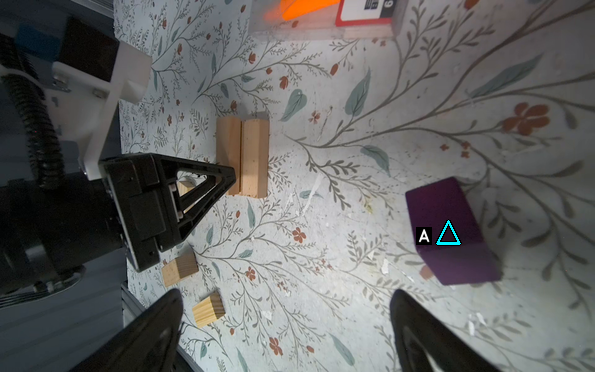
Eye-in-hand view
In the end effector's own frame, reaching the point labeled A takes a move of 8 cm to the right, 2 cm up and 2 cm forward.
